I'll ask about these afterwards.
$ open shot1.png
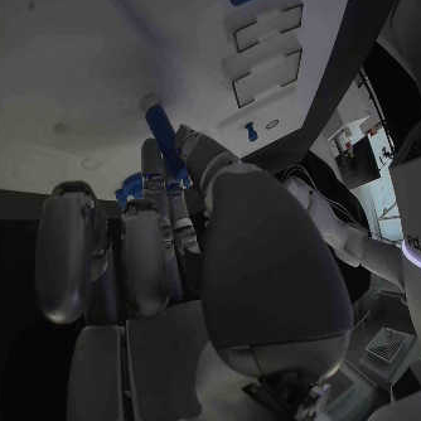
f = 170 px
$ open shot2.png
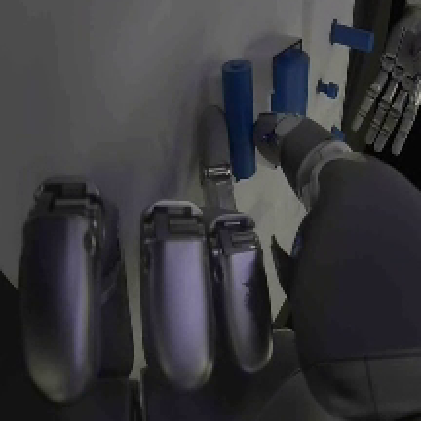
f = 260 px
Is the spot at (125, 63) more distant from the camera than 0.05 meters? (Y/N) Y.
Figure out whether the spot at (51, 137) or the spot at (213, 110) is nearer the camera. spot at (51, 137)
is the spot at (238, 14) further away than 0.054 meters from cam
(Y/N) Y.
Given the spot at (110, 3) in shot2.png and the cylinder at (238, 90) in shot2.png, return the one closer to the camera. spot at (110, 3) in shot2.png
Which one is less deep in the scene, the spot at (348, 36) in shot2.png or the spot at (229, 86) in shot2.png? spot at (229, 86) in shot2.png
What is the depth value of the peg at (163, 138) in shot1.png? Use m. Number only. 0.126
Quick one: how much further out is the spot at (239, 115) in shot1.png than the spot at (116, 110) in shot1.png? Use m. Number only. 0.091
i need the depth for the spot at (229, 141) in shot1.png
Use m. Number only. 0.253
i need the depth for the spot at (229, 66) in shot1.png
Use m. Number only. 0.119
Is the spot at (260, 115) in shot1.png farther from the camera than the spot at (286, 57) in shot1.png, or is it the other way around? spot at (260, 115) in shot1.png
